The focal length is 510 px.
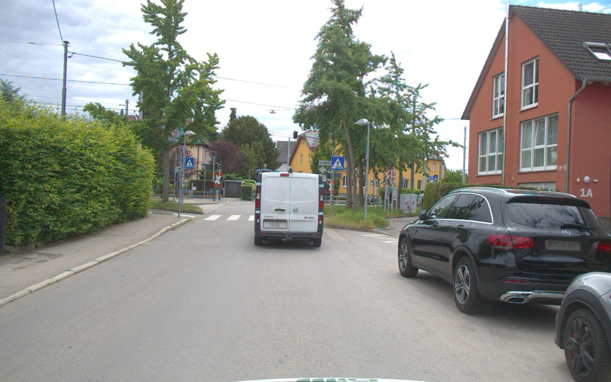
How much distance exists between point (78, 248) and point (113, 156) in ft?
15.8

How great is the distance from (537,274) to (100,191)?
12.9m

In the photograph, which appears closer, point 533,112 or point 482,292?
point 482,292

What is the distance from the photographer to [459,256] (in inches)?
280

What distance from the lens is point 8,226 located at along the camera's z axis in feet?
35.2

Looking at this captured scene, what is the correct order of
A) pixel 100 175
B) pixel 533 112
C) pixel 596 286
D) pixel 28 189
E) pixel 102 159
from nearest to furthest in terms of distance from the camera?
1. pixel 596 286
2. pixel 28 189
3. pixel 102 159
4. pixel 100 175
5. pixel 533 112

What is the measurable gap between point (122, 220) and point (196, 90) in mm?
14245

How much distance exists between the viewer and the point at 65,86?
28038 mm

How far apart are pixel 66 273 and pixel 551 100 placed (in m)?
19.6

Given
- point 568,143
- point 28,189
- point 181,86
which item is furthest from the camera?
point 181,86

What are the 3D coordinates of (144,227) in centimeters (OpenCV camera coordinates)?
(-567, 128, 1760)

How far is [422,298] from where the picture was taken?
7.45 meters

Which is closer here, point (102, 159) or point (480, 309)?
point (480, 309)

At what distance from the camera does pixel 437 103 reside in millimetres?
38690

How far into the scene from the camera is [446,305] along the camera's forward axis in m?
7.11

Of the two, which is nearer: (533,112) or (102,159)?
(102,159)

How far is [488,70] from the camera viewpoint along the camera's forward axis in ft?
88.8

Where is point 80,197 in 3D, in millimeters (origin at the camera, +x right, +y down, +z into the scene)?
(-5945, 244, 13274)

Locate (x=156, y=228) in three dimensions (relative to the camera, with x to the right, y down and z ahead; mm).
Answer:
(-5182, 1310, 17282)

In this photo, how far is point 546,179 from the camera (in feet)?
71.1

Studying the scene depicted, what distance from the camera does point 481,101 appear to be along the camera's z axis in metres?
27.9

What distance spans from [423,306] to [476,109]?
76.6 feet

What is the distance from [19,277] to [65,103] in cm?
2197
